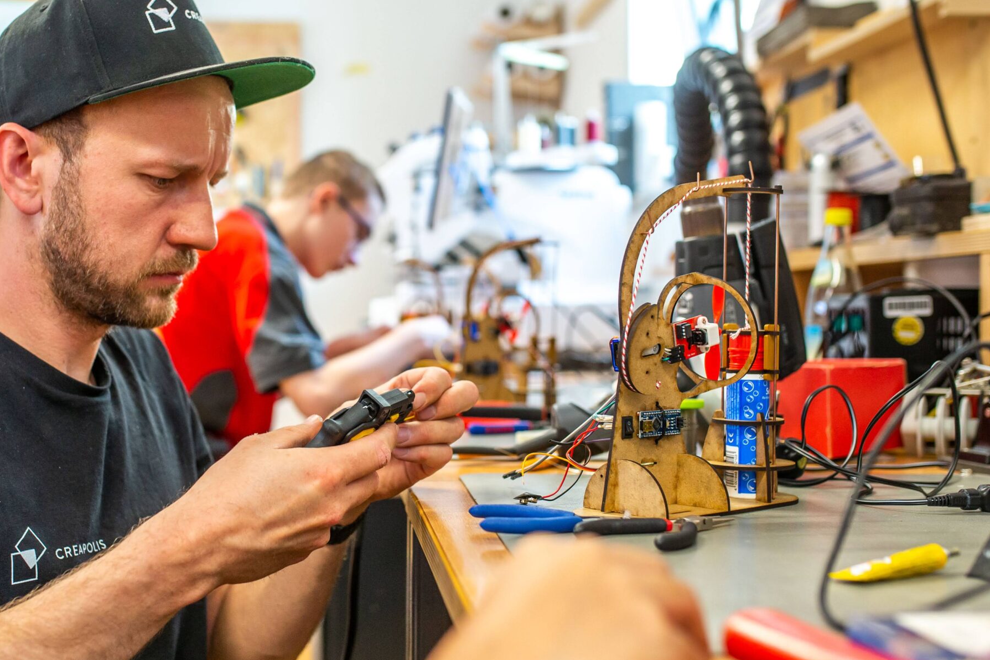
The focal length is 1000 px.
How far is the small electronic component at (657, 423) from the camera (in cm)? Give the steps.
Opposite edges: (637, 424), (682, 422)
Real span across the line of sight ~ 3.7 cm
Span in pixels = sqrt((682 - 637)**2 + (424 - 422)**2) = 45 px
Depth = focal length * real span / span in pixels = 1000 * 3.7 / 45 = 82.2 cm
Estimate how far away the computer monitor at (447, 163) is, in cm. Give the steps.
Opposite edges: (456, 86), (435, 226)
Real span across the line of sight ~ 37.2 cm
Span in pixels = sqrt((456 - 435)**2 + (226 - 86)**2) = 142 px
Depth = focal length * real span / span in pixels = 1000 * 37.2 / 142 = 262.0 cm
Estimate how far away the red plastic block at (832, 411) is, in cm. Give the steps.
Opposite edges: (777, 384), (905, 384)
Real span across the line of sight ~ 14.6 cm
Span in pixels = 905 - 777 = 128 px
Depth = focal length * real span / span in pixels = 1000 * 14.6 / 128 = 114.1 cm
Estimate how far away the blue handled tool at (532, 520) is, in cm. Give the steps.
Opposite edges: (472, 515), (579, 516)
Real span across the line of sight ~ 8.2 cm
Span in pixels = sqrt((579 - 472)**2 + (516 - 515)**2) = 107 px
Depth = focal length * real span / span in pixels = 1000 * 8.2 / 107 = 76.6 cm
